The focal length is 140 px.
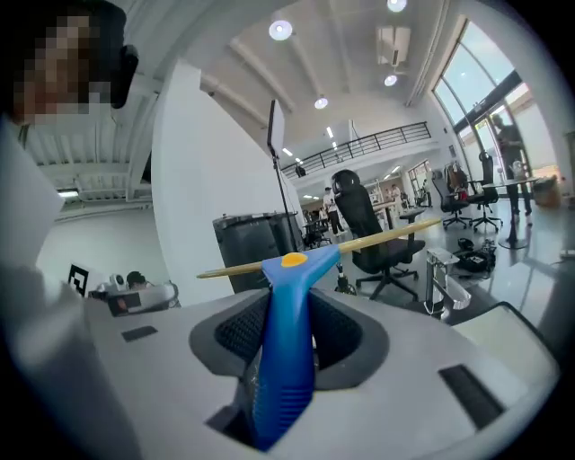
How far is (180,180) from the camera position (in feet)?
1.80

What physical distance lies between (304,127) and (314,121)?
0.55 m

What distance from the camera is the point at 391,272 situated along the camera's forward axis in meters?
1.11

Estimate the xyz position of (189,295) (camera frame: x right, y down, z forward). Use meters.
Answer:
(-0.444, 0.305, 0.487)

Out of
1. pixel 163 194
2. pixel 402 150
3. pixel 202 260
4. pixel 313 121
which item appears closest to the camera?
pixel 163 194

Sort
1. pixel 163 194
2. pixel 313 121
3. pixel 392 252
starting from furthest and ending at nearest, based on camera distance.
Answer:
1. pixel 313 121
2. pixel 392 252
3. pixel 163 194

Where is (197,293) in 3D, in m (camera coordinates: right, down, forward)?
(-0.424, 0.309, 0.522)

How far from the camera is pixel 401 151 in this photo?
12.669ft

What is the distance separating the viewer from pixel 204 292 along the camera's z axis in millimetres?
554

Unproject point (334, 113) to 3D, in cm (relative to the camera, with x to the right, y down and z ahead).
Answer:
(200.1, -496.0, 479.4)

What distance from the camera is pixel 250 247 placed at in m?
1.10

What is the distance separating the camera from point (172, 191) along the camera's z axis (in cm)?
50.7

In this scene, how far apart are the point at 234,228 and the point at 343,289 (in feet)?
3.04

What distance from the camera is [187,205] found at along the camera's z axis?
0.57 meters

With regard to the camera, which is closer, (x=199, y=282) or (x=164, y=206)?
(x=164, y=206)

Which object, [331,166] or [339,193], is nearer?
[339,193]

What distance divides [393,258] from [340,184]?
27.01 inches

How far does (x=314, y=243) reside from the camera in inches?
118.09

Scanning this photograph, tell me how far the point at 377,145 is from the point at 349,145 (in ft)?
3.87

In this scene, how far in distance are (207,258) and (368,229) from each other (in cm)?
104.9

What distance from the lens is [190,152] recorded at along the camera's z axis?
602 millimetres

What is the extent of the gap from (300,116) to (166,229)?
7.19 metres

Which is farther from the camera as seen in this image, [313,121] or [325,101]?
[313,121]
